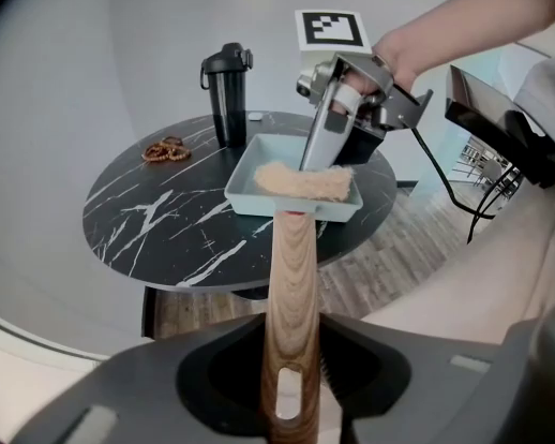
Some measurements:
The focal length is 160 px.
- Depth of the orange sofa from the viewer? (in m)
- I can't see the orange sofa here.
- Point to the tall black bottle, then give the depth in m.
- x=228, y=94, 0.278 m
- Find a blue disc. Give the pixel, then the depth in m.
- I don't see the blue disc anywhere in the frame.
